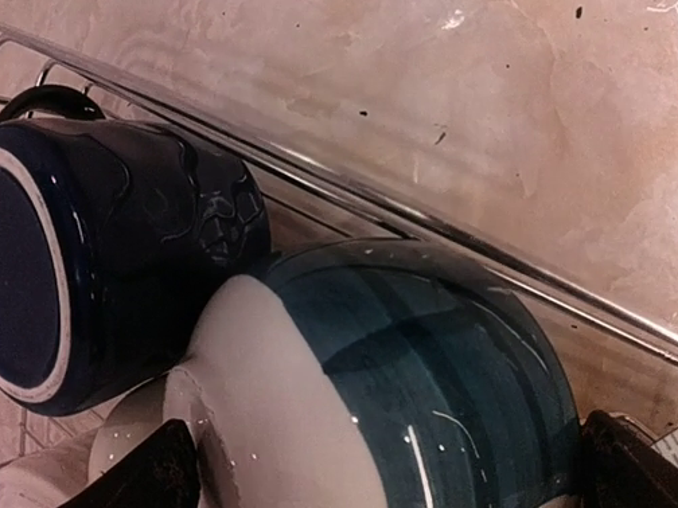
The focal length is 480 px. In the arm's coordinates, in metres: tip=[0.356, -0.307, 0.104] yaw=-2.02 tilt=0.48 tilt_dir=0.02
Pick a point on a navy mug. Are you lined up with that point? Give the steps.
Navy mug: at (96, 230)
Going straight down, the gripper lands at: (385, 445)
Offset right in the picture ≈ -0.063 m
Offset up in the picture ≈ 0.047 m
Picture right, in the arm's axes = (cos(yaw), sin(yaw)) = (cos(-2.02), sin(-2.02)) = (-0.434, -0.901)
Picture up, in the arm's axes = (-sin(yaw), cos(yaw)) = (0.901, -0.434)
Move = offset right × picture right + offset up × picture up = -0.063 × (-0.434, -0.901) + 0.047 × (0.901, -0.434) = (0.070, 0.036) m
New position = tip + move = (0.356, -0.307) + (0.070, 0.036) = (0.426, -0.271) m
Length of the move = √(0.070² + 0.036²) = 0.079 m
Lined up (within 0.02 m)? 0.079 ≥ 0.02, so no
